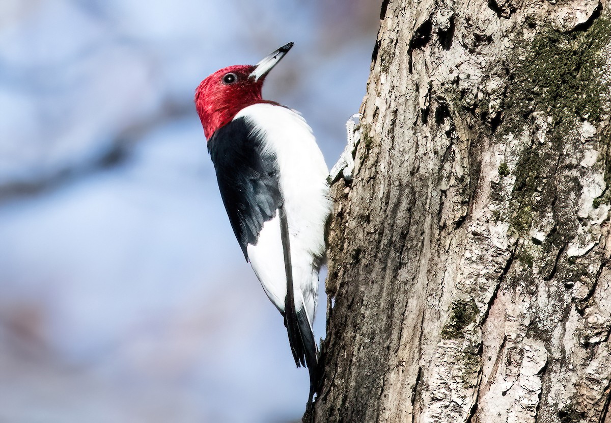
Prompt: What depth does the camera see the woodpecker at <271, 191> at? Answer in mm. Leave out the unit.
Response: 494

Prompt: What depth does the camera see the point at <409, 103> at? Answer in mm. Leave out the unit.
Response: 379

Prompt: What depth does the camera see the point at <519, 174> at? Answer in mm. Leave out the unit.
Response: 341

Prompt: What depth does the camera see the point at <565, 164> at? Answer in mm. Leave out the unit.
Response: 333

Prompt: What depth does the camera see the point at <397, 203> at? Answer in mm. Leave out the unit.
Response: 378

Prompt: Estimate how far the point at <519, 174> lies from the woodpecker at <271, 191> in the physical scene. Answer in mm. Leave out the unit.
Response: 185

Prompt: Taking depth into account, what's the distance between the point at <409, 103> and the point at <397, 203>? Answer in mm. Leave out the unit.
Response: 44

